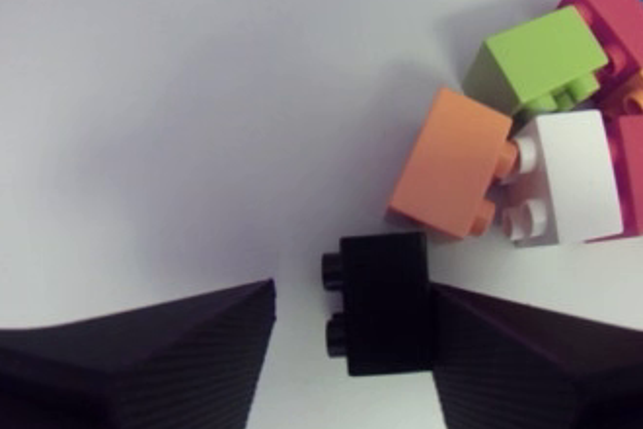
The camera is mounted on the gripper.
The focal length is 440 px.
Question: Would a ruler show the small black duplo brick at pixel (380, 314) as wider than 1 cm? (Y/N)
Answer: Y

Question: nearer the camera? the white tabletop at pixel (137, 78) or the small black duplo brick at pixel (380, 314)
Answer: The small black duplo brick is nearer the lens.

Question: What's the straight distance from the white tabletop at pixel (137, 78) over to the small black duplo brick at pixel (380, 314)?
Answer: Looks like 0.114 m.

